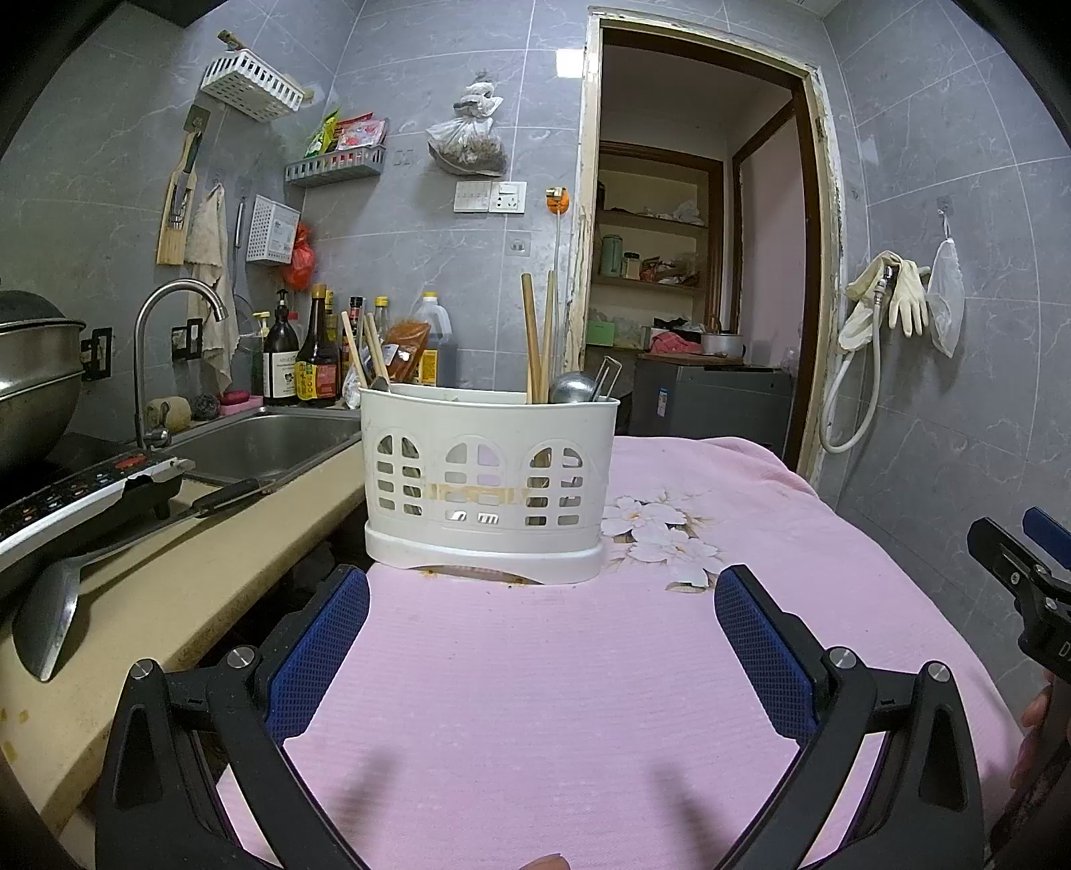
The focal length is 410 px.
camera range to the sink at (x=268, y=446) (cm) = 72.0
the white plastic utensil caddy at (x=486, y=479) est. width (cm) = 17.6
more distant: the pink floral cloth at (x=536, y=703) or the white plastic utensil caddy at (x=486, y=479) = white plastic utensil caddy
